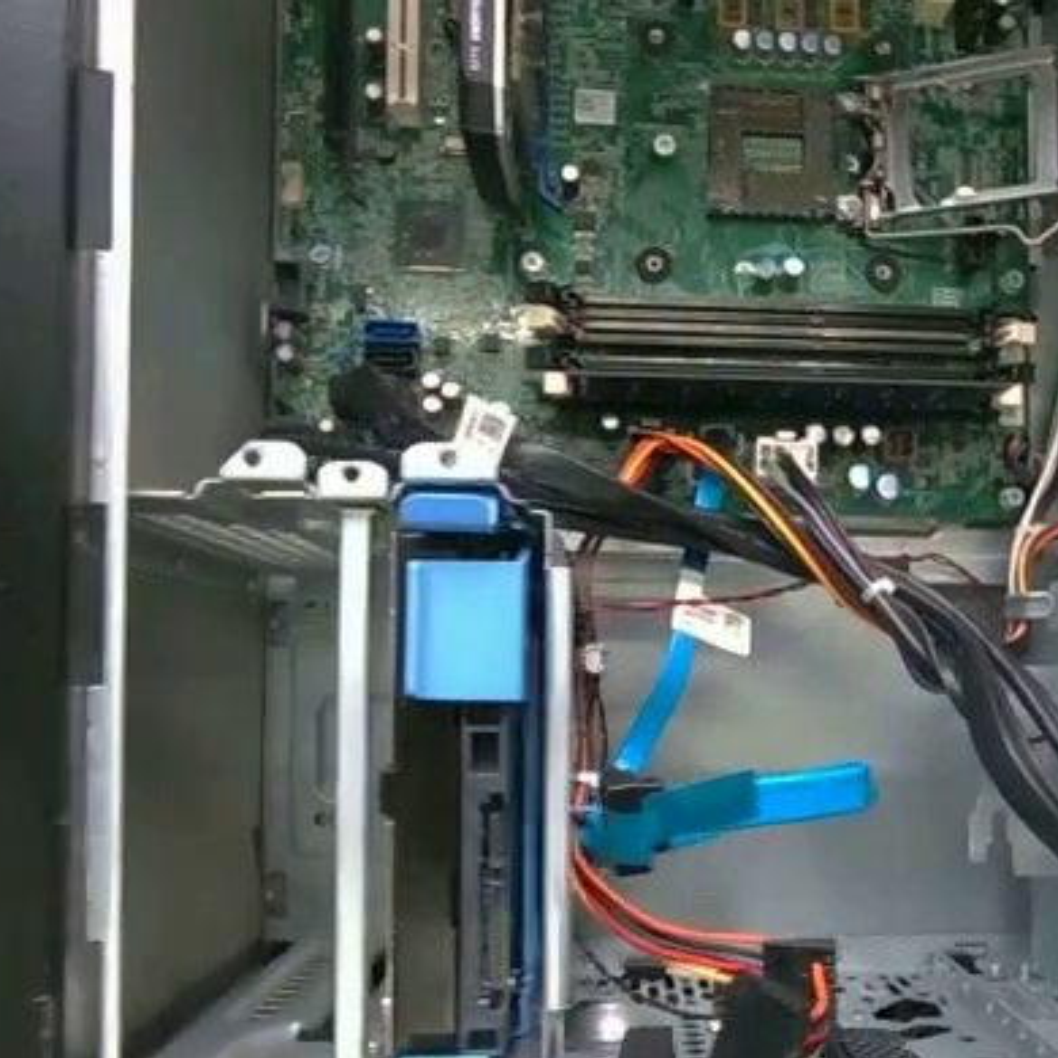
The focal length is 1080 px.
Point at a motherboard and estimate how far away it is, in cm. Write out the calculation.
Position in the image: (590, 215)
Edge pixels: (278, 264), (1032, 264)
Apparent size = 1032 - 278 = 754 px
True size ≈ 24.0 cm
Distance = focal length * true size / apparent size = 1080 * 24.0 / 754 = 34.4 cm
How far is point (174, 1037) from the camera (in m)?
0.227
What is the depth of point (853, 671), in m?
0.368
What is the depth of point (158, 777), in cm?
25.5
